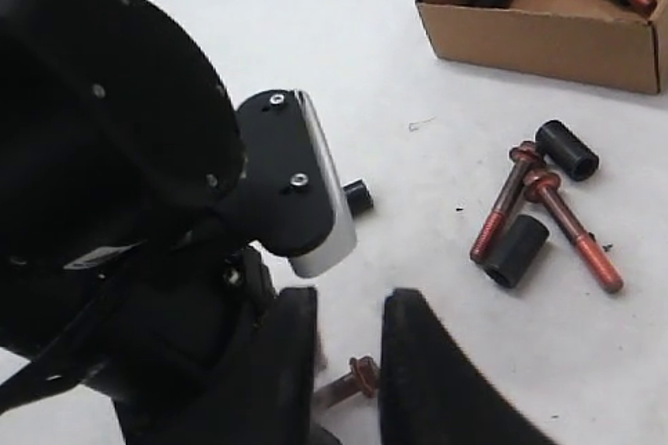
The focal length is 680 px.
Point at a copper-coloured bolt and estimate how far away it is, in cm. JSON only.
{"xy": [541, 181], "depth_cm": 35.8}
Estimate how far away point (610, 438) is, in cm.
27.9
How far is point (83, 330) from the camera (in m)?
0.18
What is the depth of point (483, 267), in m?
0.35
